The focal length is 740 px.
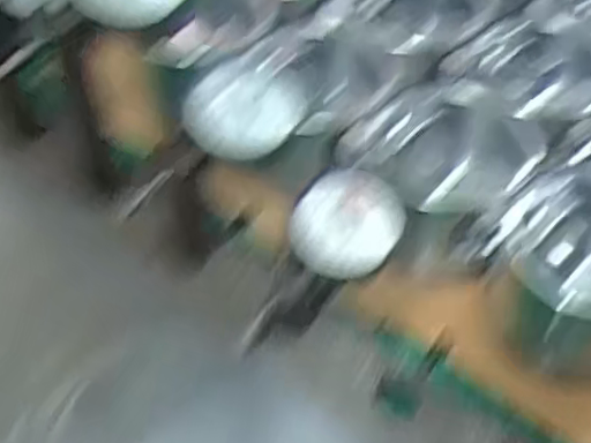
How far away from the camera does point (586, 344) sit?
0.44 metres

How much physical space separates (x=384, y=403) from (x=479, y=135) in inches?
10.30

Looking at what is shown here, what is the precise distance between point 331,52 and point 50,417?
0.37 m

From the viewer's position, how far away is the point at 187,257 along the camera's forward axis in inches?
15.24

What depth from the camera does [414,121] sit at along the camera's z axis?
538mm

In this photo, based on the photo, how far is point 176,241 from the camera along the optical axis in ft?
1.26

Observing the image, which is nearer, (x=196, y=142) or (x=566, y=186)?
(x=196, y=142)

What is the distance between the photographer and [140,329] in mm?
336

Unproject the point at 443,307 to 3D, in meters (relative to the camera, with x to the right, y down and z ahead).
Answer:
(0.105, 0.061, 0.518)

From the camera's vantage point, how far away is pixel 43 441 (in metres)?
0.31

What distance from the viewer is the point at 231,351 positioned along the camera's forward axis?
1.111 ft

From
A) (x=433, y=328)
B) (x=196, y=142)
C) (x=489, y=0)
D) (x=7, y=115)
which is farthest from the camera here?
(x=489, y=0)

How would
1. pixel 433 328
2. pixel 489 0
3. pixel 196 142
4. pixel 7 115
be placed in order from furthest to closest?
pixel 489 0 > pixel 433 328 > pixel 7 115 > pixel 196 142

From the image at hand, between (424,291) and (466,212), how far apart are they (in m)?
0.08

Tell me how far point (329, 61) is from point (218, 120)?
0.891 feet

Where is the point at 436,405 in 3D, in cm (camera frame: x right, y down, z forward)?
(6.6, 8.6, 34.4)

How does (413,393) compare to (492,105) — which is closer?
(413,393)

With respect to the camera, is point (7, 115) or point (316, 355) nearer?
point (316, 355)

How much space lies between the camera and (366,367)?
35.3 centimetres

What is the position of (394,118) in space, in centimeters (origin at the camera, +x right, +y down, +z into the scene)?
(7.2, -7.5, 53.9)

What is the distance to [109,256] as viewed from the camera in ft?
1.23

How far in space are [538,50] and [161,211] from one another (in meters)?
0.38

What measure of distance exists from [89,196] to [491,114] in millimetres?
291
